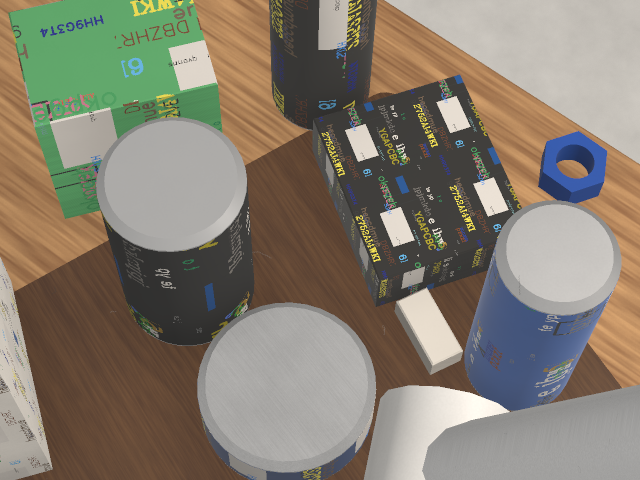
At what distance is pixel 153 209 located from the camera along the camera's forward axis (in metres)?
0.622

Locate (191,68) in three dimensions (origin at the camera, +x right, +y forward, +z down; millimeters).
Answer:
(-61, 680, -81)

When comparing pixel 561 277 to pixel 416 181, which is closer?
pixel 561 277

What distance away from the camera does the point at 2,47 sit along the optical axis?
800mm

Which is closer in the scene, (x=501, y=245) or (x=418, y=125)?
(x=501, y=245)

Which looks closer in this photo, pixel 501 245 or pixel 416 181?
pixel 501 245

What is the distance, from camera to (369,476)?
535 millimetres

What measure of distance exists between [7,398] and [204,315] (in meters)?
0.121

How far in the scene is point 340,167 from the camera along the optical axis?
0.730 m

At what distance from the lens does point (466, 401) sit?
52.9cm

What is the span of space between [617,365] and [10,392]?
1.004 ft

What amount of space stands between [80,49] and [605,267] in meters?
0.267

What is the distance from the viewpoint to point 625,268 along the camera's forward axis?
0.748 metres

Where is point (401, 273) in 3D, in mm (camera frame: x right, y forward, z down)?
(40, 707, 16)

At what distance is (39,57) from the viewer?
0.682 m

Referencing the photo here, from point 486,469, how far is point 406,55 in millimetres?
359

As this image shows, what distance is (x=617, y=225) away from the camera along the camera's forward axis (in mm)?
758
